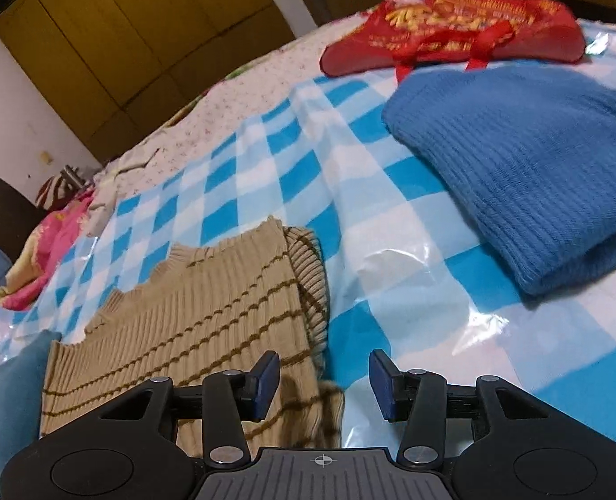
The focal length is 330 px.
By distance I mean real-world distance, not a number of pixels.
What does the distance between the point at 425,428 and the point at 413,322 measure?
129 mm

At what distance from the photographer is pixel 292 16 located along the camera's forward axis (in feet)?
6.50

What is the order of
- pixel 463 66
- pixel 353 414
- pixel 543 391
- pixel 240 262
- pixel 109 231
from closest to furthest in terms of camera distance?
pixel 543 391
pixel 353 414
pixel 240 262
pixel 463 66
pixel 109 231

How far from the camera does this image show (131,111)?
197.2cm

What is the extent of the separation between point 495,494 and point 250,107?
77.0 cm

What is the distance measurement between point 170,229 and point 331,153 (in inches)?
10.30

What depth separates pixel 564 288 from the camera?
0.14m

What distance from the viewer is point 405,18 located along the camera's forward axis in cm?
46.1

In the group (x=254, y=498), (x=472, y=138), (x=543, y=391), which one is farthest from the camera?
(x=472, y=138)

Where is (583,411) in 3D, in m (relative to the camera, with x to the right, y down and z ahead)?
(0.108, 0.060, 0.084)

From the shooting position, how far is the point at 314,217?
0.986ft

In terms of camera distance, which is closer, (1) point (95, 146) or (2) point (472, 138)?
(2) point (472, 138)

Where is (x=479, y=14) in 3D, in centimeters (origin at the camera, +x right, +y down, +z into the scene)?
(28.9, -42.3, 41.2)

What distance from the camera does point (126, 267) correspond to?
453 millimetres

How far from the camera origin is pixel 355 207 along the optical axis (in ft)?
0.85

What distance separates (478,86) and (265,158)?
0.937 ft

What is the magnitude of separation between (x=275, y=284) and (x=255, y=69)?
3.038ft

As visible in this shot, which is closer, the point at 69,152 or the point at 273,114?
the point at 273,114

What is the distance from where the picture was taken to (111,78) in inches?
69.66

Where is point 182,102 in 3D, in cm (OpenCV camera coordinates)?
(-87.6, -104.2, 203.9)

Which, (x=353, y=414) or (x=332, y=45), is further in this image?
(x=332, y=45)

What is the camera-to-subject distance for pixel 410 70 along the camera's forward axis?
0.36 meters

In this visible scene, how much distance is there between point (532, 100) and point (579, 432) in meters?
0.24
